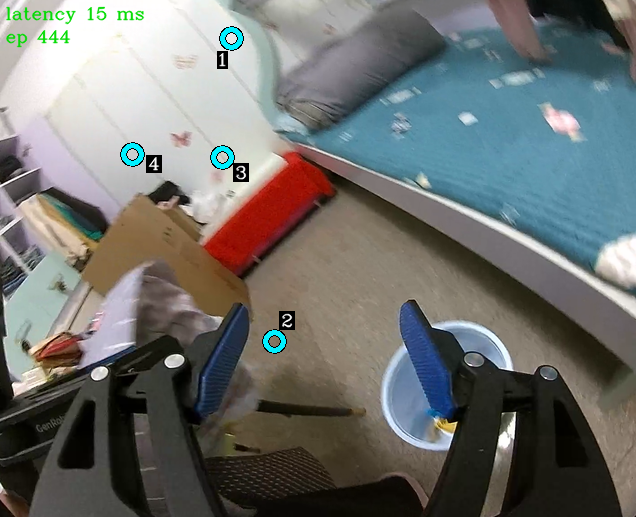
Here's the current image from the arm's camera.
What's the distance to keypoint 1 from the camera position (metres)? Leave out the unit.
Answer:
1.25
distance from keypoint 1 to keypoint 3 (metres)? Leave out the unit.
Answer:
0.79
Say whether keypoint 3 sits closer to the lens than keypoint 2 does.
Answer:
No
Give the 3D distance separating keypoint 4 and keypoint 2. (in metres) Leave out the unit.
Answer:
1.43
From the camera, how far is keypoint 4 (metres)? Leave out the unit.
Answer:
1.38
